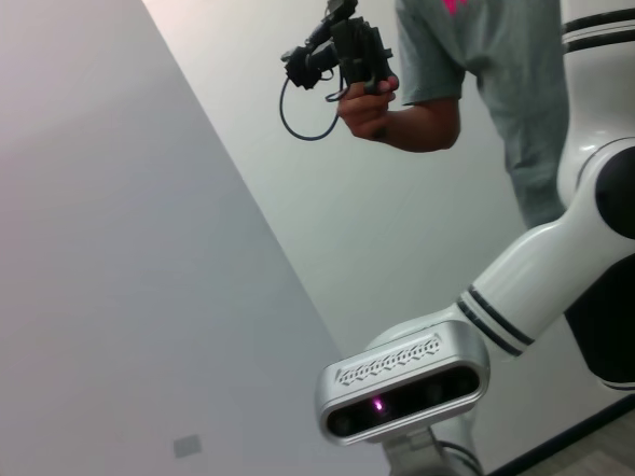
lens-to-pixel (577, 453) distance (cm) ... 244.9
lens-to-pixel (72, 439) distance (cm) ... 74.0
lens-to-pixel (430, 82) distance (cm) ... 112.8
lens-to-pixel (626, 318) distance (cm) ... 109.4
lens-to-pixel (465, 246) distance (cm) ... 216.8
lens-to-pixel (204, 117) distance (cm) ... 79.3
